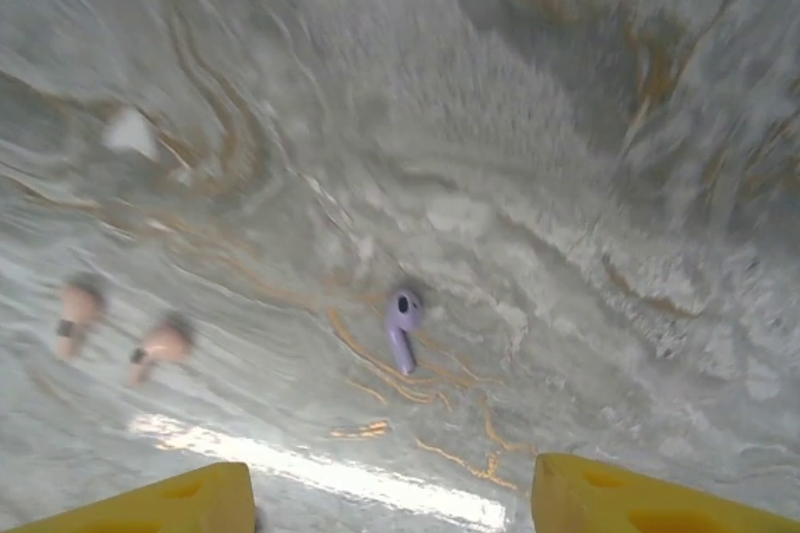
Q: Along the gripper's forward direction, how far do the fingertips have left to the lilac earbud in cm?
A: Approx. 10.2 cm
Q: For alignment with the lilac earbud, what lateral step should the arm take in cm?
A: 0.6 cm to the right
